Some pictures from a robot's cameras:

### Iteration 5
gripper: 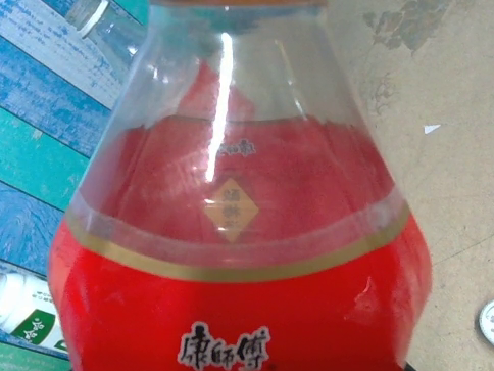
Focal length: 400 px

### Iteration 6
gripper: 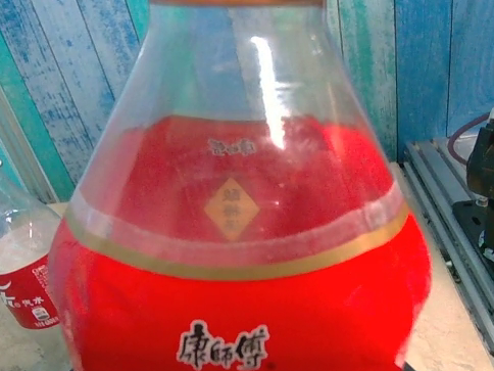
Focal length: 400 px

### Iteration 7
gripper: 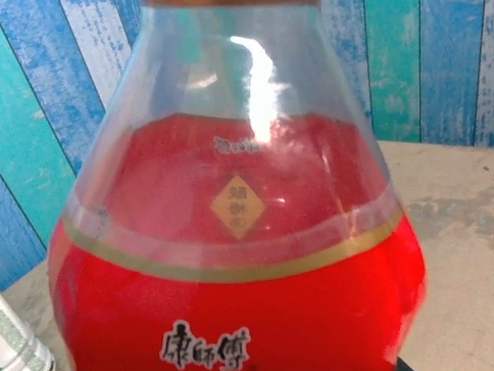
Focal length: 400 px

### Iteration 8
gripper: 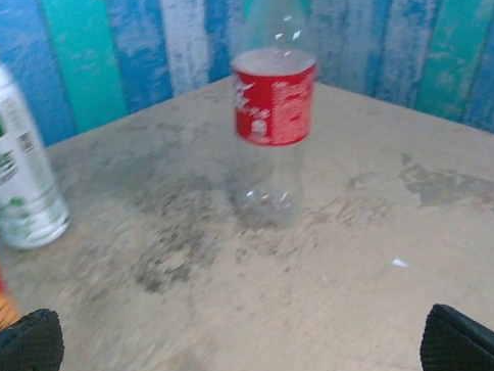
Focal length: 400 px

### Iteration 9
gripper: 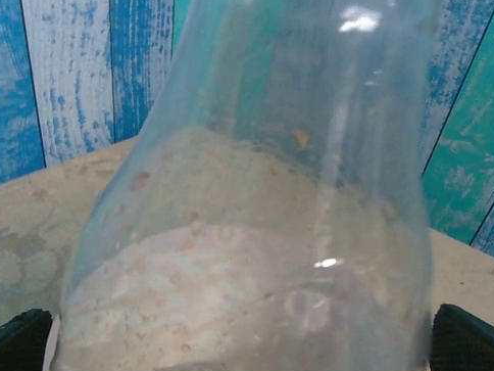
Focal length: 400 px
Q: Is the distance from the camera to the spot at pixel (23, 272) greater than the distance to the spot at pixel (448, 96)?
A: no
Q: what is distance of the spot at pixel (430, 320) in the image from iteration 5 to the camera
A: 262 mm
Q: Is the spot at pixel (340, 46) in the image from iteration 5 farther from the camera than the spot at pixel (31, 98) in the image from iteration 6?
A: no
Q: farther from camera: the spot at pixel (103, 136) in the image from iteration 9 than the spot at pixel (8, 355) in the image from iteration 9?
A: yes
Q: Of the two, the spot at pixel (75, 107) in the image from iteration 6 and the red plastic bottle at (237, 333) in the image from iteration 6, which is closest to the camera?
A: the red plastic bottle at (237, 333) in the image from iteration 6
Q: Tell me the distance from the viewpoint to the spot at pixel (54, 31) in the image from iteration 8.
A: 535 mm
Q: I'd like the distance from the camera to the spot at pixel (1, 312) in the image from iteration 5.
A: 332 mm
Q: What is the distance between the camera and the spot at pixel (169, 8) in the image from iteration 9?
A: 489 mm
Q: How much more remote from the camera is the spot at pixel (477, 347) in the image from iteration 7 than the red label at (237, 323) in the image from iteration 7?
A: 276 mm
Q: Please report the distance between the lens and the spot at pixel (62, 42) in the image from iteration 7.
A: 573 mm
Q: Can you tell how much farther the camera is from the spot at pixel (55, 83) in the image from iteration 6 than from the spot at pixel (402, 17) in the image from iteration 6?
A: 117 mm
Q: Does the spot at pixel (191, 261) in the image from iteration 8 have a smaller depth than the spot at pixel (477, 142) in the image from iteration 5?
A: no
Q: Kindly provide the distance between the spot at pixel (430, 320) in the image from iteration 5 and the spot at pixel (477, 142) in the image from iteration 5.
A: 139 mm
